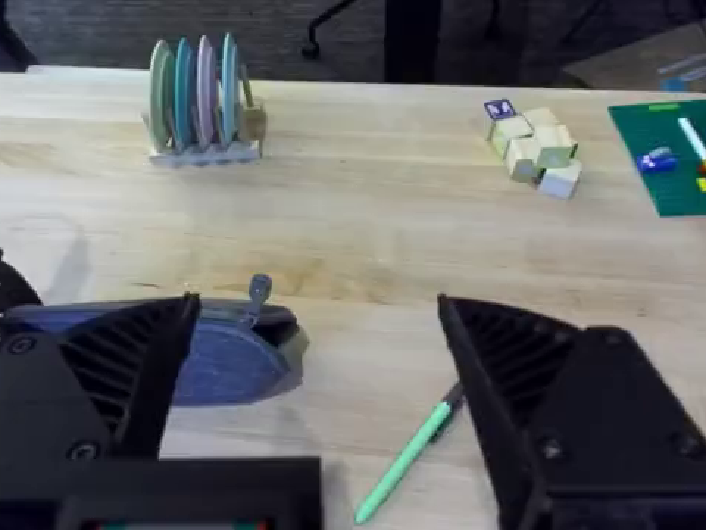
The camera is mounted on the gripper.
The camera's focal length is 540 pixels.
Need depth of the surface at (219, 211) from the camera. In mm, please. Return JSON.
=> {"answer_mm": 570}
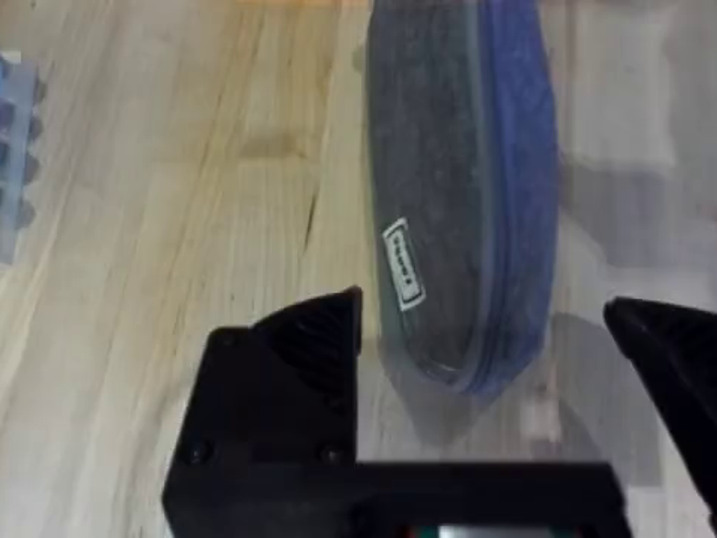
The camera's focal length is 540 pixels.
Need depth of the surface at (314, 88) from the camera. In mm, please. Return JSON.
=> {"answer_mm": 316}
